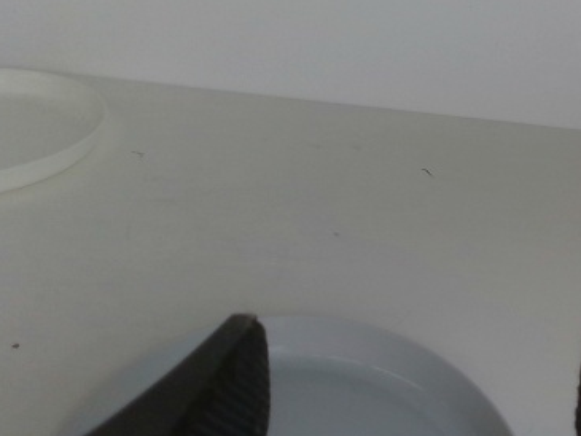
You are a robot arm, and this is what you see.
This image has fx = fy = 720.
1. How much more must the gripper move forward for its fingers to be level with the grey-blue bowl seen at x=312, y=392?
About 17.3 cm.
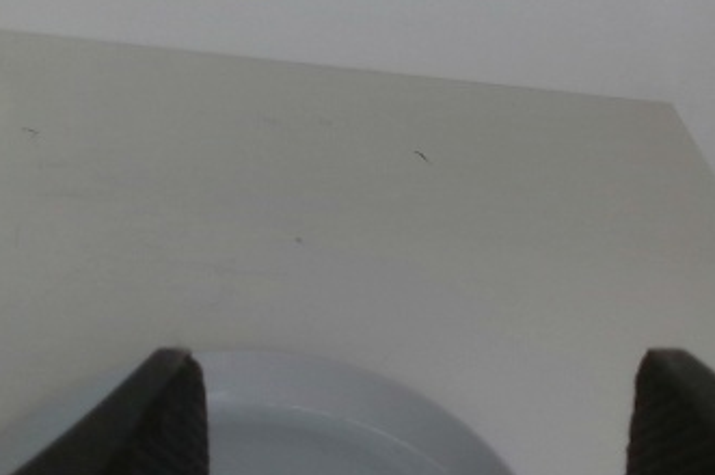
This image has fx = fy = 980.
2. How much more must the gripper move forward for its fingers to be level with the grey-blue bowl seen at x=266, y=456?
About 17.2 cm.
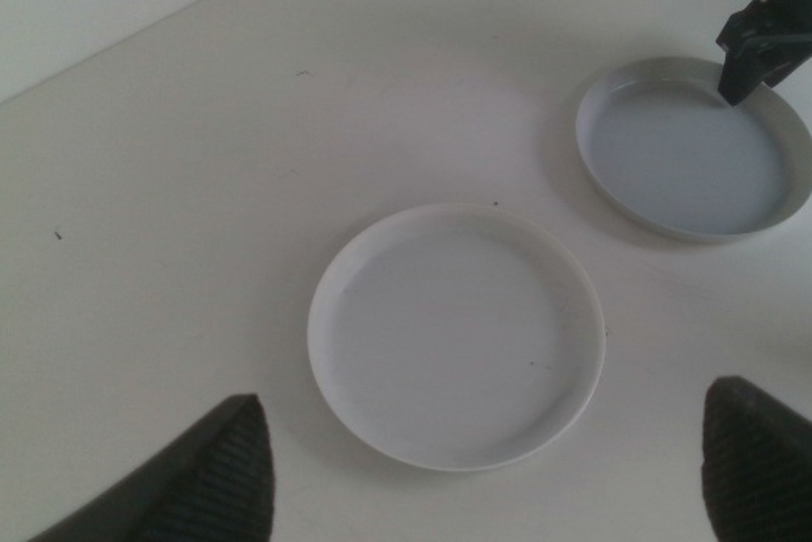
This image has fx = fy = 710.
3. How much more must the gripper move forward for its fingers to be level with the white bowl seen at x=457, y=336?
About 32.7 cm.
